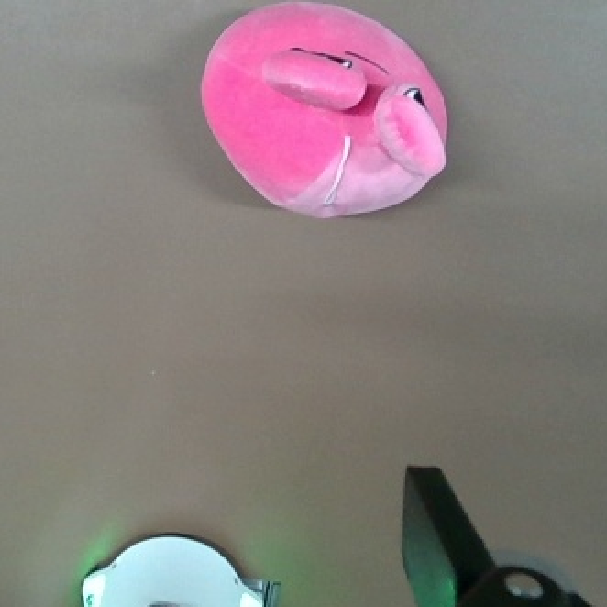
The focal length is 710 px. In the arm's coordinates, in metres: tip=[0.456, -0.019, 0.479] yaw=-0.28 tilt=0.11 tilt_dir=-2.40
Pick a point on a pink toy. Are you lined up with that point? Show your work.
Pink toy: at (327, 110)
Going straight down, the gripper lands at: (260, 215)
Error right in the image ≈ 0.049 m
Error up in the image ≈ 0.090 m
Image right, in the arm's axes = (cos(yaw), sin(yaw)) = (cos(-0.28), sin(-0.28)) = (0.961, -0.276)
Image up, in the arm's axes = (-sin(yaw), cos(yaw)) = (0.276, 0.961)
Move = error right × image right + error up × image up = 0.049 × (0.961, -0.276) + 0.090 × (0.276, 0.961) = (0.072, 0.073) m
Target = tip + move = (0.456, -0.019) + (0.072, 0.073) = (0.528, 0.054) m
Distance to move = √(0.072² + 0.073²) = 0.103 m
Lined up (within 0.02 m)? 0.103 ≥ 0.02, so no
